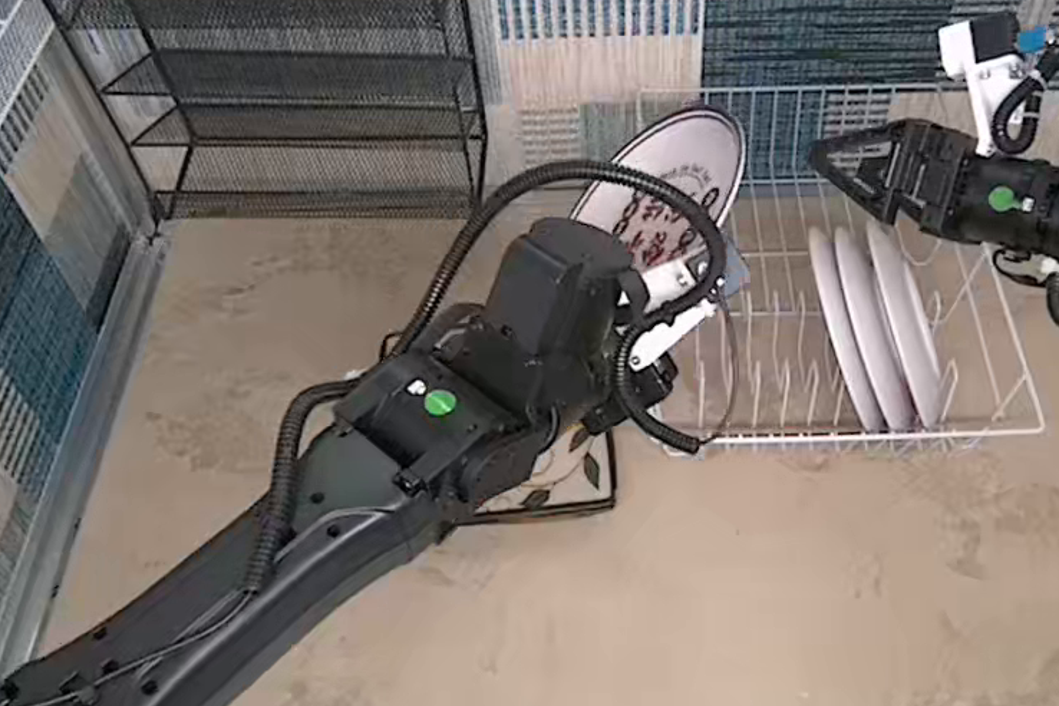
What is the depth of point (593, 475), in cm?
95.9
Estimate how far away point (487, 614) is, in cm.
92.3
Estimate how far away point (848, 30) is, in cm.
111.8
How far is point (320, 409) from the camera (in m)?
0.53
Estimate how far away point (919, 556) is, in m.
0.95
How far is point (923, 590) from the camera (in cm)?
93.2
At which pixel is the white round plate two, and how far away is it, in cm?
(848, 353), 89.7 cm
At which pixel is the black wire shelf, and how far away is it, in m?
(280, 56), 1.121 m
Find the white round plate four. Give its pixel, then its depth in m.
(901, 297), 0.932 m
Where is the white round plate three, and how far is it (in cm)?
(867, 306), 92.0 cm
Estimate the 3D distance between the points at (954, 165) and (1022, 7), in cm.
51.7
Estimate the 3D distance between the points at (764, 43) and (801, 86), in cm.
7.4
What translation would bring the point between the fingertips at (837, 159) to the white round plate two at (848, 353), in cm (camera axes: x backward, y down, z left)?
-13.8, 14.2, -3.6
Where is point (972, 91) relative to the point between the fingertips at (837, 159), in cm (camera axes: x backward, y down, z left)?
7.0, -3.5, -7.2
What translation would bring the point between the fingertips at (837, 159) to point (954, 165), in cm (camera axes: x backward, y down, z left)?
9.5, 1.6, -5.3
